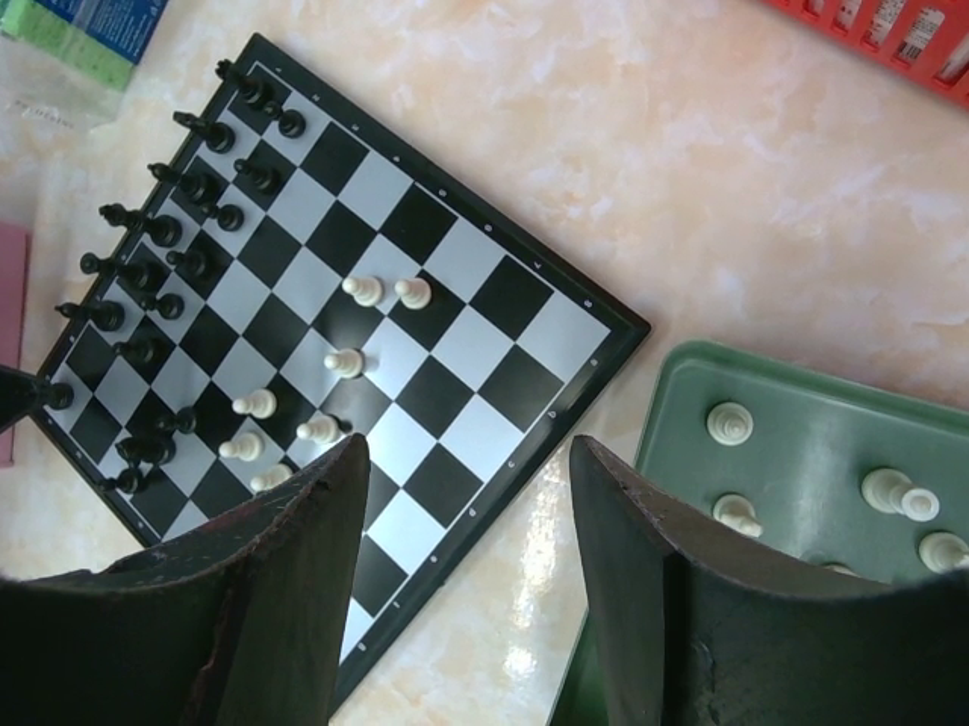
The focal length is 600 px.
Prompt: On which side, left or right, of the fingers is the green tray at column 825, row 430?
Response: right

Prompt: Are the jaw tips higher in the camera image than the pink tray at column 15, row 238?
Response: no

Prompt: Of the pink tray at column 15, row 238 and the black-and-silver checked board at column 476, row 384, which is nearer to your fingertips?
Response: the black-and-silver checked board

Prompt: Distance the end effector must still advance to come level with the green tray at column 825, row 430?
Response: 0.067 m

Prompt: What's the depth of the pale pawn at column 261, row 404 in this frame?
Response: 0.320 m

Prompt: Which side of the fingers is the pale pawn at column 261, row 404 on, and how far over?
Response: 0.116 m left

